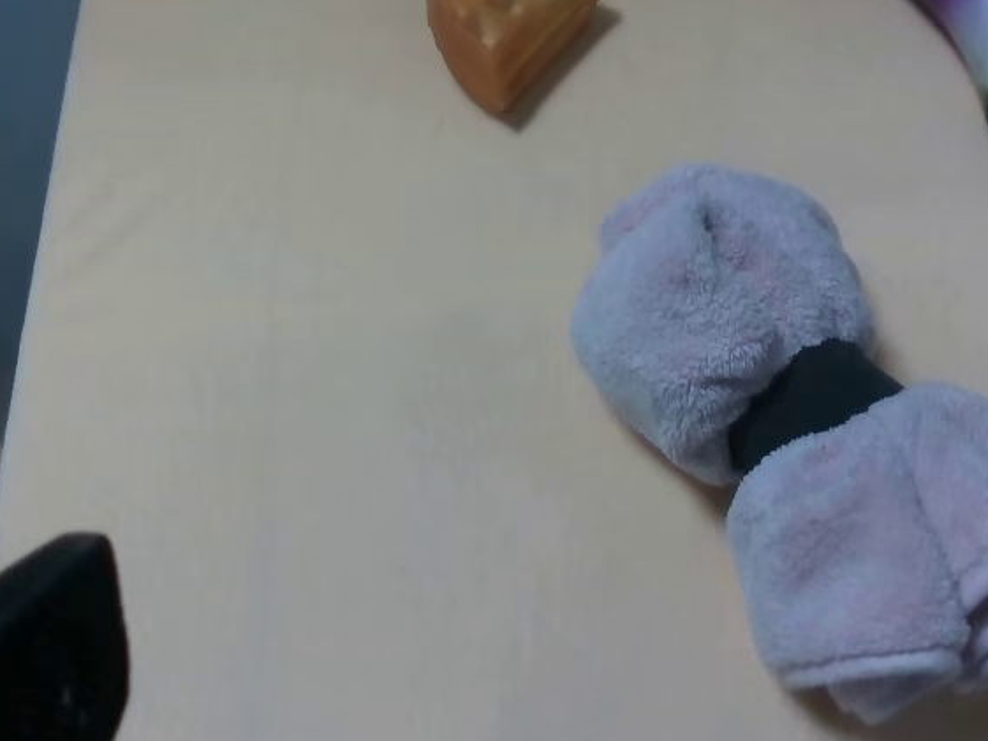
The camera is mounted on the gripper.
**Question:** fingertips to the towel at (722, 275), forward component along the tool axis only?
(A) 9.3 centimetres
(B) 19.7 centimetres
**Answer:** B

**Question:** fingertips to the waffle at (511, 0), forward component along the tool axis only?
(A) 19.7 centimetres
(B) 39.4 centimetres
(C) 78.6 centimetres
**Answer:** B

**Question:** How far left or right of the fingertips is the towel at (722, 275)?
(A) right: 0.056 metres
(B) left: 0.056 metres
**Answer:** A

